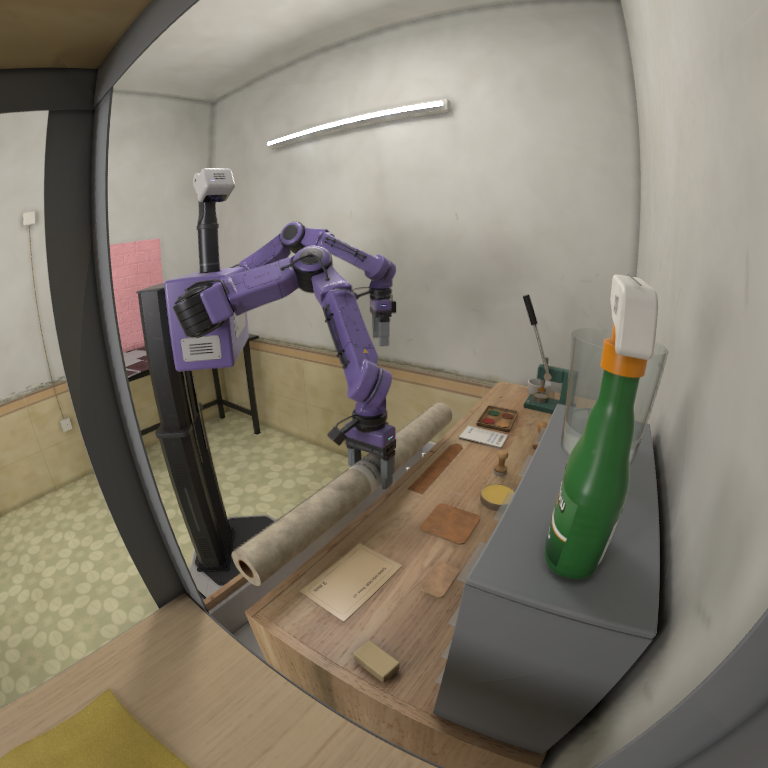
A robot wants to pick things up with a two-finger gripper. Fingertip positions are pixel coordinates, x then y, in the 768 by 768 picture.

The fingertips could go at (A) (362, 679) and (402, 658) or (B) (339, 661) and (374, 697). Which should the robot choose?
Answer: A

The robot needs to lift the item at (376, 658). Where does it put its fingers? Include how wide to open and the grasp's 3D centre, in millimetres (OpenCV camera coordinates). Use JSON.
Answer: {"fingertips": [[362, 675], [390, 652]], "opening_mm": 57, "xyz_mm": [-11, 396, 449]}

